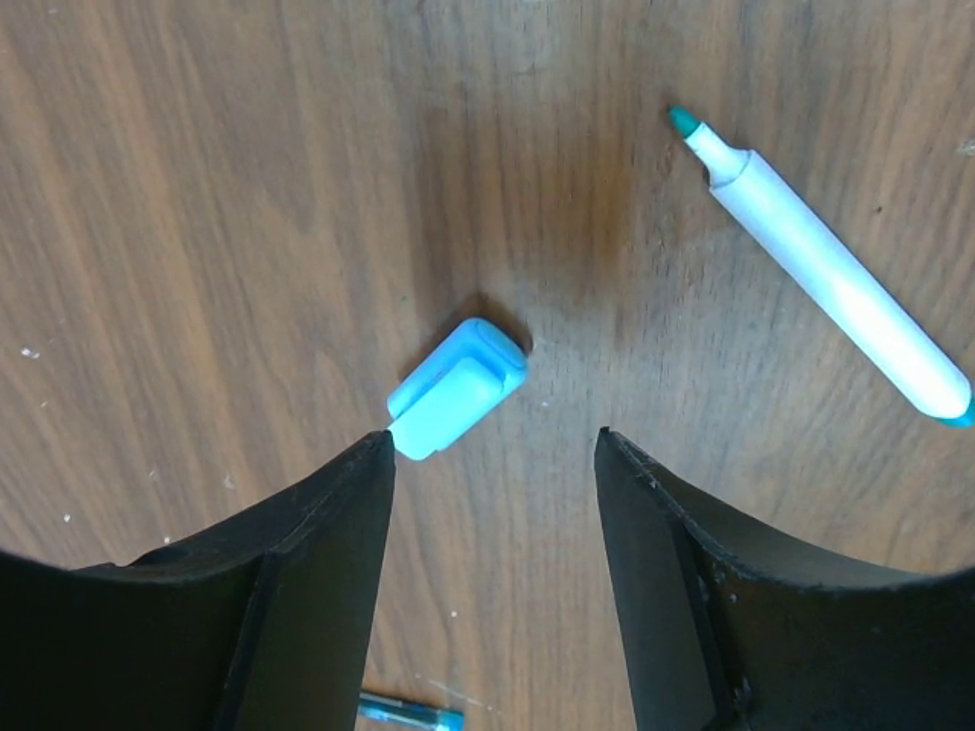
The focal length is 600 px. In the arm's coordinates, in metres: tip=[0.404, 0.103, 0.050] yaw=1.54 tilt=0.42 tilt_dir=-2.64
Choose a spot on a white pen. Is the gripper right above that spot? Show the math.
White pen: at (750, 189)
Spot straight below the gripper: (512, 401)
Error right in the image ~ 0.053 m
Error up in the image ~ 0.060 m
Image right, in the arm's axes = (cos(yaw), sin(yaw)) = (cos(1.54), sin(1.54)) = (0.031, 1.000)
Image up, in the arm's axes = (-sin(yaw), cos(yaw)) = (-1.000, 0.031)
Move = error right * image right + error up * image up = 0.053 * (0.031, 1.000) + 0.060 * (-1.000, 0.031) = (-0.058, 0.055) m
New position = tip + move = (0.404, 0.103) + (-0.058, 0.055) = (0.346, 0.158) m
Distance to move = sqrt((-0.058)**2 + 0.055**2) = 0.080 m
Lined up (within 0.02 m)? 0.080 >= 0.02, so no
